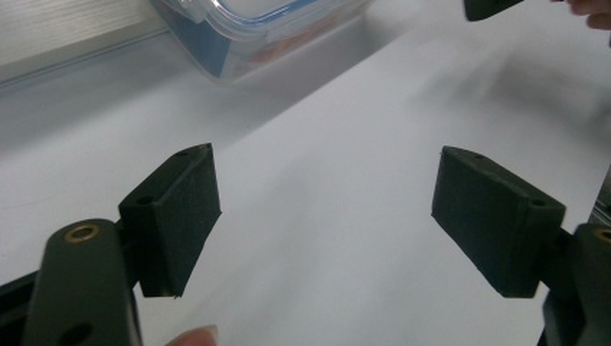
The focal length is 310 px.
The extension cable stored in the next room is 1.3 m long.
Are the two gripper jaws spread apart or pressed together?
The gripper jaws are spread apart.
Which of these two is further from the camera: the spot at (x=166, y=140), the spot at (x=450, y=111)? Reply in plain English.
Of the pair the spot at (x=166, y=140) and the spot at (x=450, y=111), the one farther out is the spot at (x=450, y=111).
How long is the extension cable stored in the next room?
1.3 m
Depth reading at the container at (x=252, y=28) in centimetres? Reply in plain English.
From the lens, the container at (x=252, y=28) is about 17.1 cm away.
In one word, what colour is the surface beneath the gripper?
White
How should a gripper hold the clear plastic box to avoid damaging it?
Grip its sides gently
